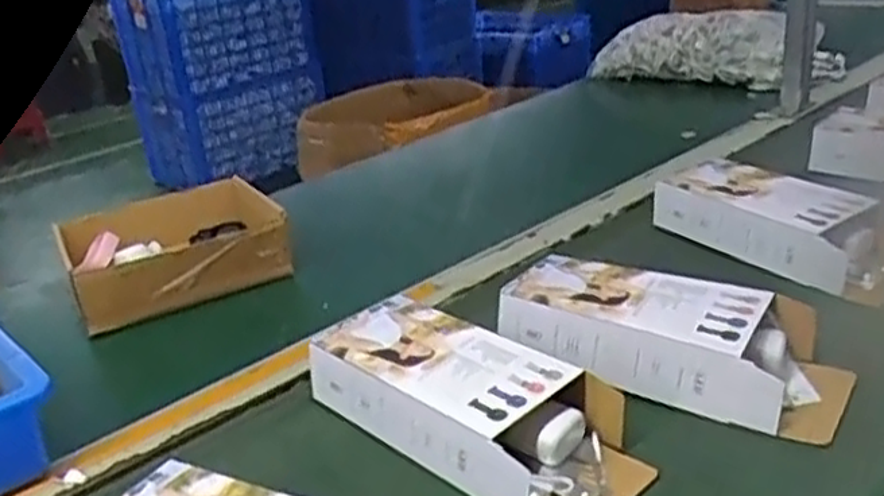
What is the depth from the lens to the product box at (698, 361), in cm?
68.3
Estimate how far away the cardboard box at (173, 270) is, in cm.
92.8
